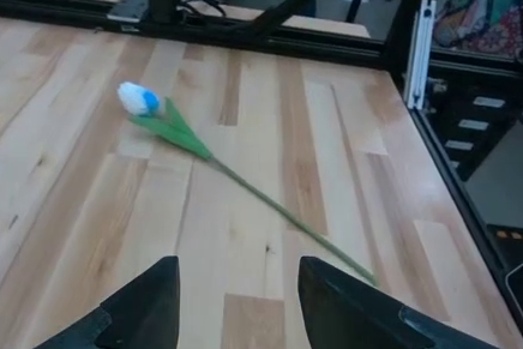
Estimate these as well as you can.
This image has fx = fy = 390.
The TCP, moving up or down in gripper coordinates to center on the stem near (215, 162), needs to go 38mm down.
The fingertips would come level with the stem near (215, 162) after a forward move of 303mm.
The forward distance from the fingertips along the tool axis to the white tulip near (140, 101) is 356mm.
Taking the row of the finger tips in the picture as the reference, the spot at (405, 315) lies below it.
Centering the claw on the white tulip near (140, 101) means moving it 83mm left and 20mm up.
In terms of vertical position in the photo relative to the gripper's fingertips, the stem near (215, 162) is further up.
